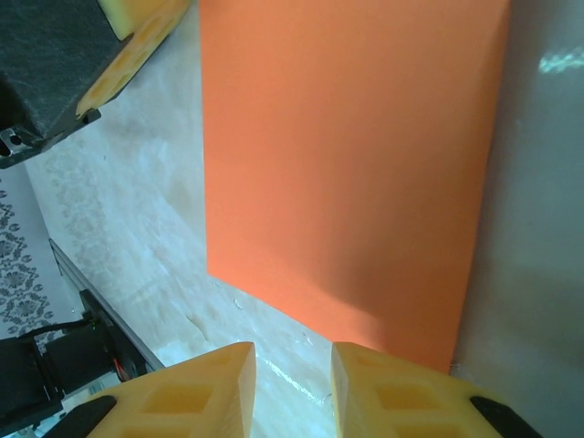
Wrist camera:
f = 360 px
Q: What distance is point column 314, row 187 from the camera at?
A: 103 mm
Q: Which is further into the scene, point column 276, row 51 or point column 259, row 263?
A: point column 259, row 263
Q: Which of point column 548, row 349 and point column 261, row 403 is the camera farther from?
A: point column 261, row 403
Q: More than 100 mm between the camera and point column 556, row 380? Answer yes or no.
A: no
